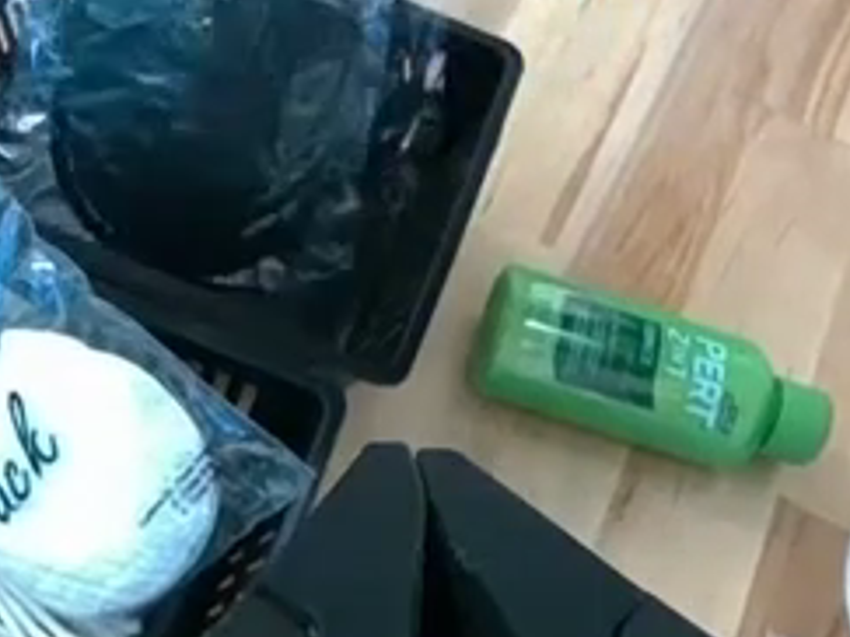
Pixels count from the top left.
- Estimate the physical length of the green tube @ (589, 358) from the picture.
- 9.9 centimeters
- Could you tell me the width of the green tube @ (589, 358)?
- 3.6 centimeters
